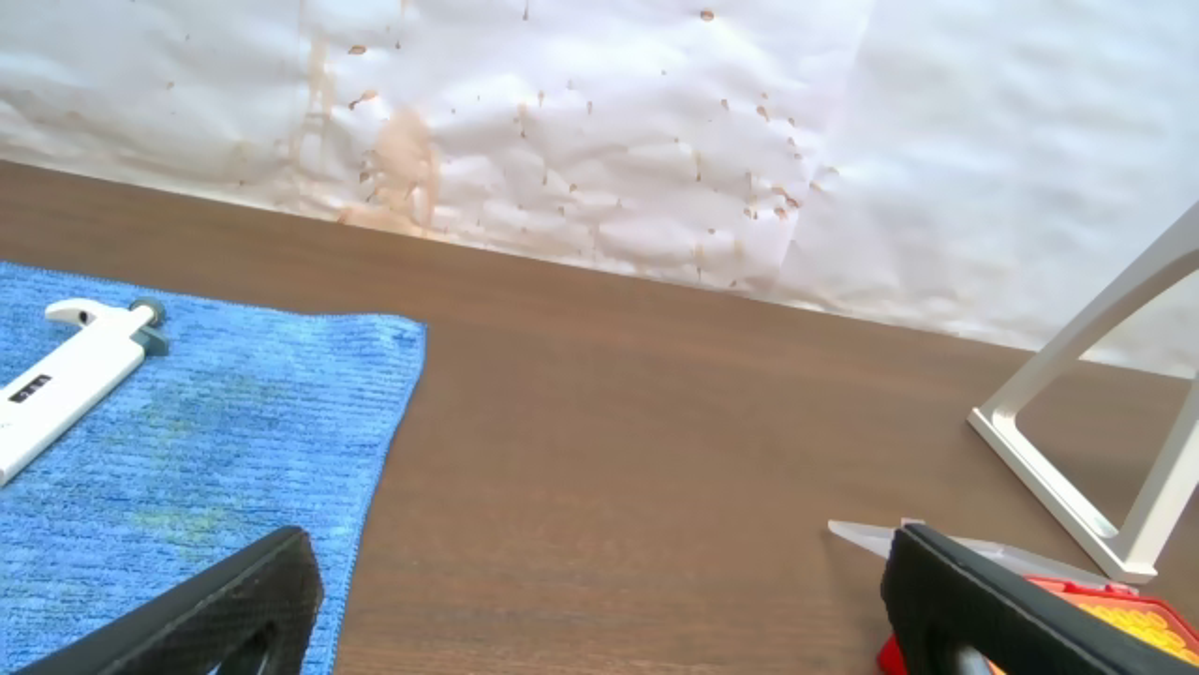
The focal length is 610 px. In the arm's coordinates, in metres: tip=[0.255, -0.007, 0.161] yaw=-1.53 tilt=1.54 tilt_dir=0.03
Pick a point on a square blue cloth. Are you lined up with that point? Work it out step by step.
Square blue cloth: pixel (227, 449)
Where the gripper would land if lowered vertically: below the image
Error right in the image ≈ -0.165 m
Error up in the image ≈ 0.170 m
Image right, in the arm's axes = (cos(yaw), sin(yaw)) = (cos(-1.53), sin(-1.53)) = (0.041, -0.999)
Image up, in the arm's axes = (-sin(yaw), cos(yaw)) = (0.999, 0.041)
Move = error right × image right + error up × image up = -0.165 × (0.041, -0.999) + 0.170 × (0.999, 0.041) = (0.163, 0.172) m
Goal = tip + move = (0.255, -0.007) + (0.163, 0.172) = (0.418, 0.165) m
Distance to move = √(0.163² + 0.172²) = 0.237 m
Lined up (within 0.02 m)? 0.237 ≥ 0.02, so no
